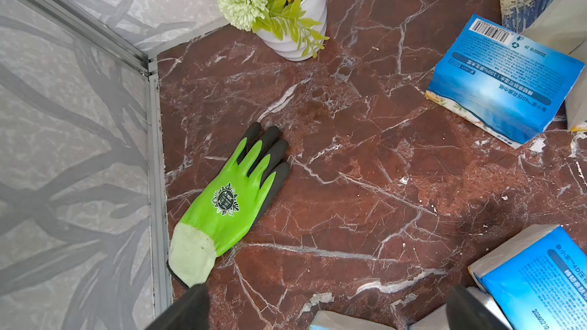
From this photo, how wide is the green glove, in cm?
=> Approx. 9.3 cm.
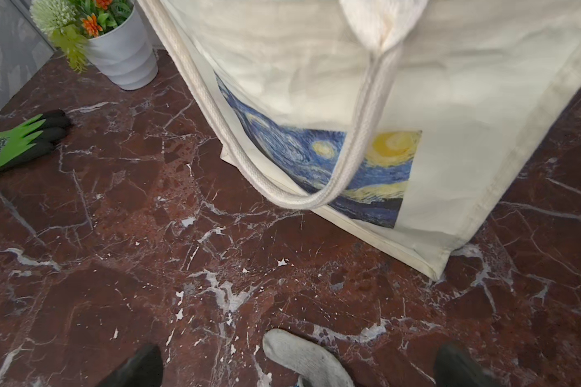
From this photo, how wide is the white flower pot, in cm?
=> Approx. 11.0 cm.
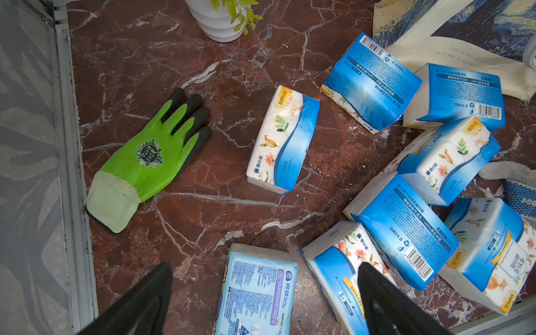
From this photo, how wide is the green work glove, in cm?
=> Approx. 9.2 cm.
